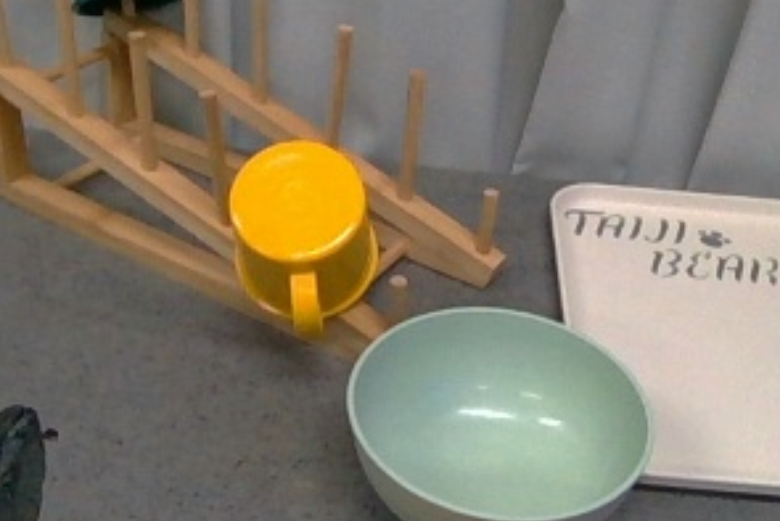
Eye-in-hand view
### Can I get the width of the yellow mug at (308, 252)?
65 mm.

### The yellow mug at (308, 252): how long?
97 mm.

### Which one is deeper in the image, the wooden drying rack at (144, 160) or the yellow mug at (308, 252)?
The wooden drying rack.

